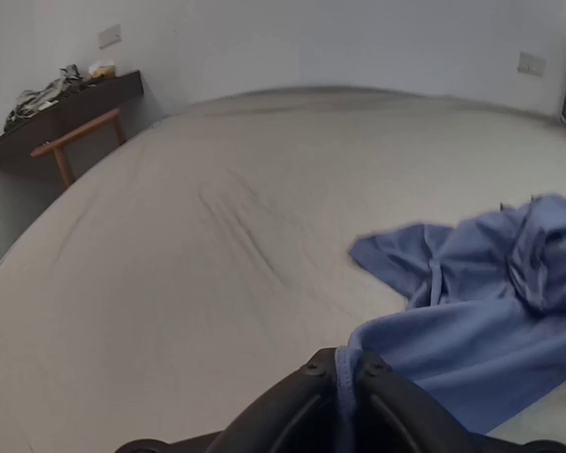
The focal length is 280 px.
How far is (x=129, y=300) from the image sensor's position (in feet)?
1.065

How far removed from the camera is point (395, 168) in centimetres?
50.4

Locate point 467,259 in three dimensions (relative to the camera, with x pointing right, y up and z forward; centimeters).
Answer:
(21.0, -3.8, 26.8)

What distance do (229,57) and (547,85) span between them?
162.3 cm

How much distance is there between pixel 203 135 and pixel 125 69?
0.981 m

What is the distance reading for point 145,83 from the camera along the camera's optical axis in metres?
1.291

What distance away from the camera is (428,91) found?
1066 millimetres

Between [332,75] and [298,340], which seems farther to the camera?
[332,75]

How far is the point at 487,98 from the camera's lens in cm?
99.7

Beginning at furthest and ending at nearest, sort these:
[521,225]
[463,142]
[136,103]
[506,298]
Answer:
1. [136,103]
2. [463,142]
3. [521,225]
4. [506,298]

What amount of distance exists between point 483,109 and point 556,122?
0.481 meters

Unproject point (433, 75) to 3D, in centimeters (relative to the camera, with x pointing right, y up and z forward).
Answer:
(65.3, 70.8, 101.6)

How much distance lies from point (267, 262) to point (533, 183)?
0.566 meters

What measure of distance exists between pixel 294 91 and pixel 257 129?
0.465m

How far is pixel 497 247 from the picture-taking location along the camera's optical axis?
0.854 feet

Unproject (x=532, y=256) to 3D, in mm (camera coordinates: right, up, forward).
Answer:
(274, -34, 220)

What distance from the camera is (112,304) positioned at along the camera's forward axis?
32.4cm

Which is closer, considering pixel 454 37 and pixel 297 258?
pixel 297 258

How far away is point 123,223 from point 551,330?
64.4cm

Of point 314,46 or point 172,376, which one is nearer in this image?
point 172,376

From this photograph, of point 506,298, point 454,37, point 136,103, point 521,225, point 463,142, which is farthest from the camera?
point 136,103

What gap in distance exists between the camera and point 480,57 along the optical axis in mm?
896

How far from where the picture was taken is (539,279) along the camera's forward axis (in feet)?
0.670
